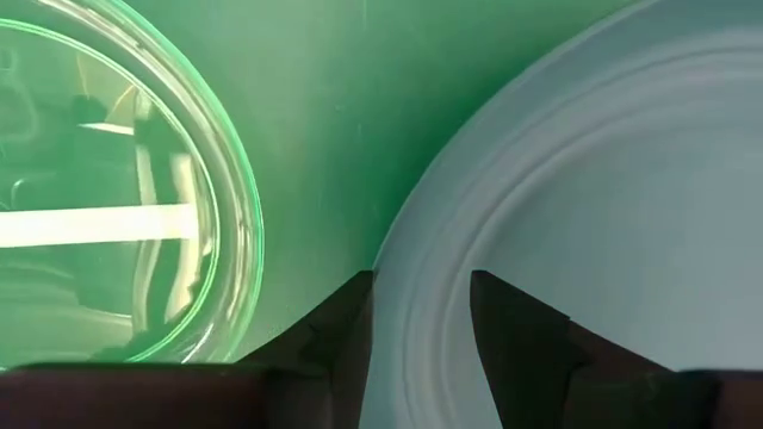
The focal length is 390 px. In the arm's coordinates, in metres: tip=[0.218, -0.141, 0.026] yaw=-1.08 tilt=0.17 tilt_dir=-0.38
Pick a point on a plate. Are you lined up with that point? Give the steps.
Plate: at (620, 238)
Going straight down, the gripper lands at: (406, 257)
Offset right in the image ≈ 0.081 m
Offset up in the image ≈ 0.003 m
Image right, in the arm's axes = (cos(yaw), sin(yaw)) = (cos(-1.08), sin(-1.08)) = (0.471, -0.882)
Image up, in the arm's axes = (-sin(yaw), cos(yaw)) = (0.882, 0.471)
Move = offset right × image right + offset up × image up = 0.081 × (0.471, -0.882) + 0.003 × (0.882, 0.471) = (0.041, -0.070) m
New position = tip + move = (0.218, -0.141) + (0.041, -0.070) = (0.259, -0.211) m
Length of the move = √(0.041² + (-0.070)²) = 0.081 m
Lined up (within 0.02 m)? 0.081 ≥ 0.02, so no
